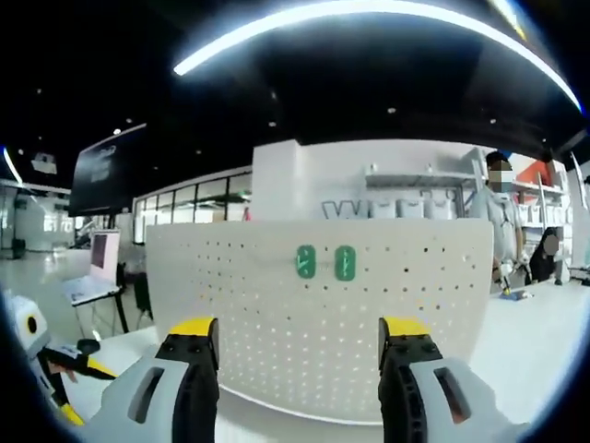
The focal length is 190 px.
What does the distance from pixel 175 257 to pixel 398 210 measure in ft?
6.783

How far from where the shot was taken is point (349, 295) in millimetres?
233

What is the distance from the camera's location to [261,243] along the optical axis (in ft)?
0.914

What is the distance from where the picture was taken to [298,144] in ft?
9.522

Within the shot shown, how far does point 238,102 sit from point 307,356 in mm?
2624

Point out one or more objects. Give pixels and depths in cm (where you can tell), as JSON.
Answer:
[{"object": "laptop", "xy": [92, 277]}, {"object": "pegboard", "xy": [415, 286], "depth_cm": 20.5}]

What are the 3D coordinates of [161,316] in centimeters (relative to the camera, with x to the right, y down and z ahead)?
(-35.5, 22.8, 37.9)

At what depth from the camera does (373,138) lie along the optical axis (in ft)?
8.490

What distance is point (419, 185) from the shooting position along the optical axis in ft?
7.076

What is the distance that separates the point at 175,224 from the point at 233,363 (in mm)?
303

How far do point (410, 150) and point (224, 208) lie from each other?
11.920 ft

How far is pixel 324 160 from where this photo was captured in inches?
110.57

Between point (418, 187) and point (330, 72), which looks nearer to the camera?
point (330, 72)

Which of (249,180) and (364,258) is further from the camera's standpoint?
(249,180)

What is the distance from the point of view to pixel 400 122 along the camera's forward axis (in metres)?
2.128

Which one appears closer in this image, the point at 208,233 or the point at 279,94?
the point at 208,233

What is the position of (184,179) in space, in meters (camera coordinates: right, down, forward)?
(-2.871, -1.241, 4.233)

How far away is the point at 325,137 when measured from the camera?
2.710 meters
